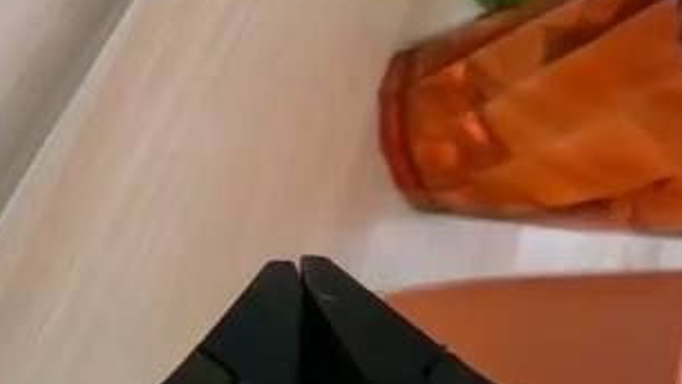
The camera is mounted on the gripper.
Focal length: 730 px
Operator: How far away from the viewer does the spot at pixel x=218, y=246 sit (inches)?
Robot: About 7.9 in
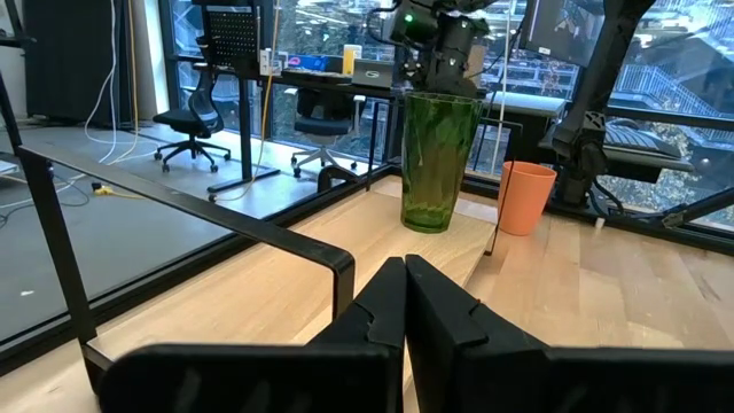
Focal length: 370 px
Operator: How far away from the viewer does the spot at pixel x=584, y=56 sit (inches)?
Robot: About 39.5 in
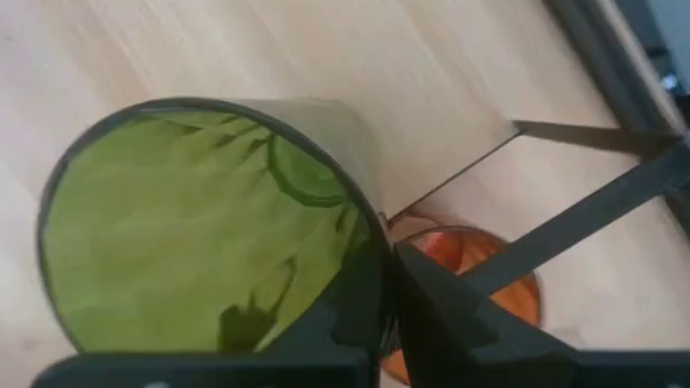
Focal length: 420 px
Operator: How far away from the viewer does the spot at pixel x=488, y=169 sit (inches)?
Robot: About 11.8 in
